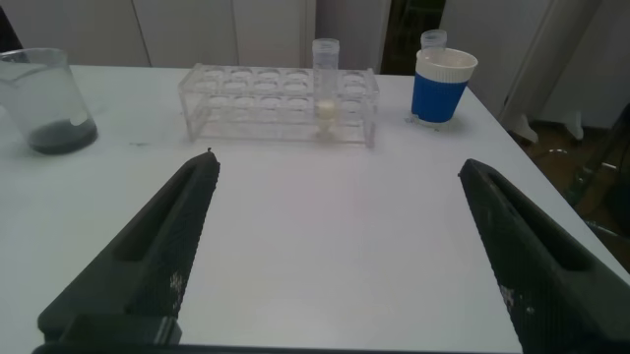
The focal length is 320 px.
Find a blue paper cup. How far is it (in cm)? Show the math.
Position in the image: (445, 72)
Opposite edges: (440, 124), (448, 48)
Size in pixels = √((448 − 440)² + (124 − 48)²) = 76 px
Actual size ≈ 10.2 cm
Depth = focal length × actual size ÷ size in pixels = 320 × 10.2 ÷ 76 = 42.9 cm
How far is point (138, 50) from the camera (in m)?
1.36
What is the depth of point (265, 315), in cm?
23.9
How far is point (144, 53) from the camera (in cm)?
137.8
